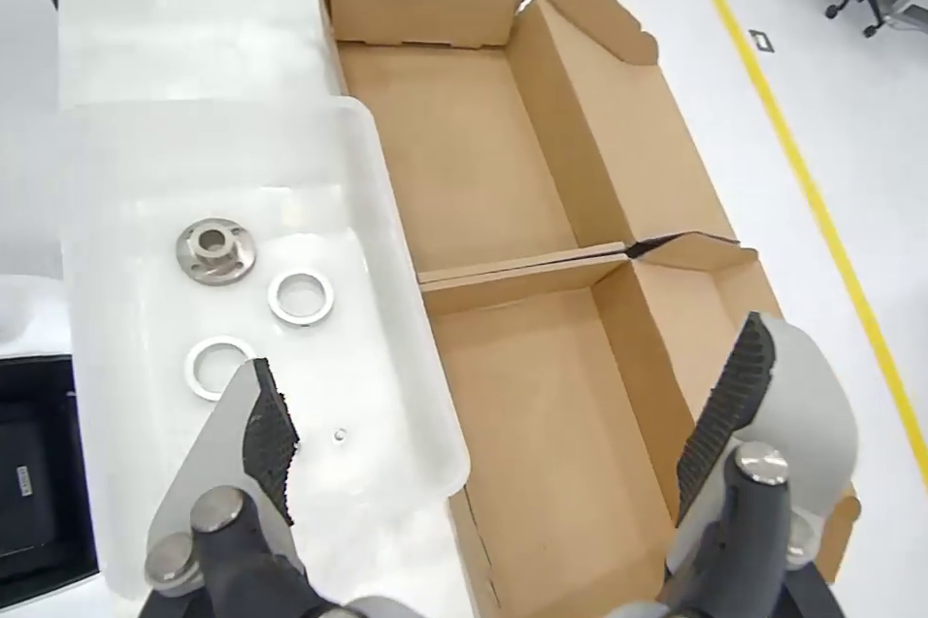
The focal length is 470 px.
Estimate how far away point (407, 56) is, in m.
0.497
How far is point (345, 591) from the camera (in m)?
0.340
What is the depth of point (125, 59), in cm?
39.2
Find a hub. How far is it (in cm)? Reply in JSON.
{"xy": [214, 254], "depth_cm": 35.4}
